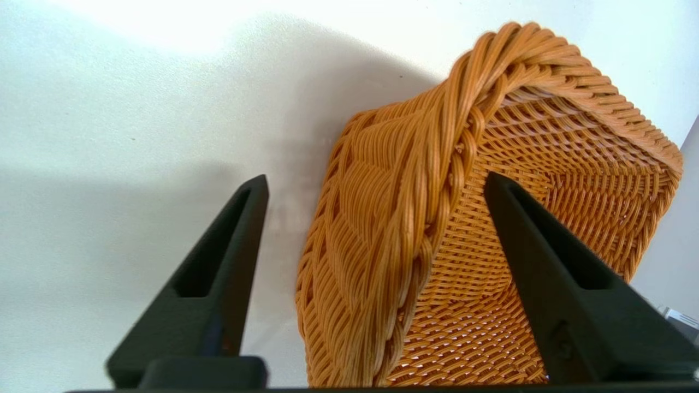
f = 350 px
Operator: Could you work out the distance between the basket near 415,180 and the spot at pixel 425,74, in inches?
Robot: 4.6 inches
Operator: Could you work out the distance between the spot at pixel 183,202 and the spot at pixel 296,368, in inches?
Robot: 5.1 inches
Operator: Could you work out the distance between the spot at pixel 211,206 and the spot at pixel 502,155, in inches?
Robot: 6.9 inches
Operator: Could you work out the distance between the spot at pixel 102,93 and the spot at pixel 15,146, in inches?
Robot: 1.1 inches
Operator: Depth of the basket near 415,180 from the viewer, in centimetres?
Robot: 9.2 centimetres
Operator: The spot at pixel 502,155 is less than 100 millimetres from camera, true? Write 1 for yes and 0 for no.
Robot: 0
